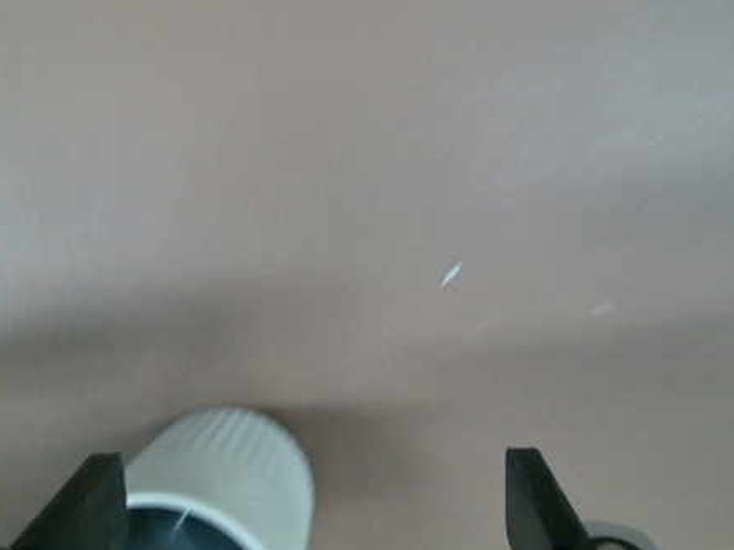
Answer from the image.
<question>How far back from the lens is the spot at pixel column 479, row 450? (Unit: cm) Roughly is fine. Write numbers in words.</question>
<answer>Twenty-eight centimetres</answer>
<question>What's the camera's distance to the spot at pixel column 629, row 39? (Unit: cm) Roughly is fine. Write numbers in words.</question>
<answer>Twenty-seven centimetres</answer>
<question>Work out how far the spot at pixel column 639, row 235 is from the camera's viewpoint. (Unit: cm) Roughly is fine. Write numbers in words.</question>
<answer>Twenty-seven centimetres</answer>
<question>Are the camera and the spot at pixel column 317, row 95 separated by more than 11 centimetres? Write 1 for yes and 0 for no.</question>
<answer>1</answer>
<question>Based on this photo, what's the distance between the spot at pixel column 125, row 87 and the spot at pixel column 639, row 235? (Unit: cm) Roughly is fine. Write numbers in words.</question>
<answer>Twenty-three centimetres</answer>
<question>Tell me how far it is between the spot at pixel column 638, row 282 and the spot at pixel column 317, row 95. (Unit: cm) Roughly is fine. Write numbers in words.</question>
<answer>Sixteen centimetres</answer>
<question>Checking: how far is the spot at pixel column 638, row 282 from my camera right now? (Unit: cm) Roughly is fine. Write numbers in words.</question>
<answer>Twenty-eight centimetres</answer>
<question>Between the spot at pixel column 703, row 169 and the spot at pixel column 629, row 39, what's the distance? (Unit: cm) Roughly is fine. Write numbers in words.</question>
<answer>Six centimetres</answer>
